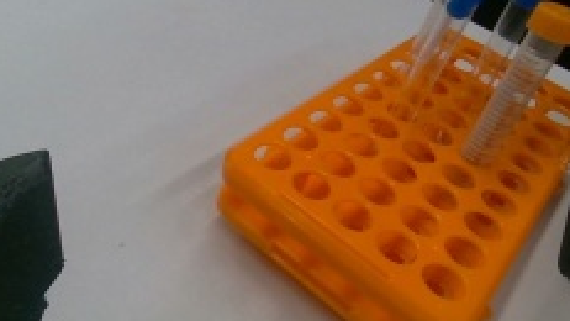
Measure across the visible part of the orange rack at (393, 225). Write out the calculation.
True span ≈ 12.6 cm
Opposite edges: (280, 116), (521, 246)
Apparent span = √((521 - 280)² + (246 - 116)²) = 274 px
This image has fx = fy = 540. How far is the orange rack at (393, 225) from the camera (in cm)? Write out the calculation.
Distance = focal length × true span / apparent span = 540 × 12.6 / 274 = 24.8 cm
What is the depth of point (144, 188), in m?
0.279
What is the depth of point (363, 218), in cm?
23.3
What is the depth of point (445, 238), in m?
0.231
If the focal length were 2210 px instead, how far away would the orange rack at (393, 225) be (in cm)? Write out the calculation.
Distance = focal length × true span / apparent span = 2210 × 12.6 / 274 = 101.6 cm
